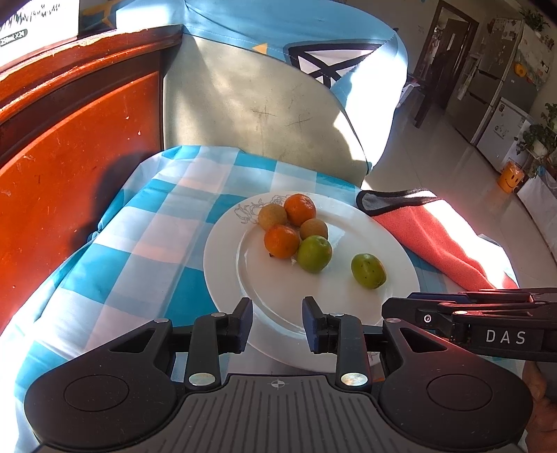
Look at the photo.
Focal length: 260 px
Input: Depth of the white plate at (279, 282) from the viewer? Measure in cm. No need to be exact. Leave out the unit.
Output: 22
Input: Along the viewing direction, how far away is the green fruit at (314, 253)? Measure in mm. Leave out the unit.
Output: 217
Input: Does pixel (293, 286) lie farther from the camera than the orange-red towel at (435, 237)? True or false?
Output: False.
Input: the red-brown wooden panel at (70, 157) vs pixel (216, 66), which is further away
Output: pixel (216, 66)
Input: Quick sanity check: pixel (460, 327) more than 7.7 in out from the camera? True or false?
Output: False.
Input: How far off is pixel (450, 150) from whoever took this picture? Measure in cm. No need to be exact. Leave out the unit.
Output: 176
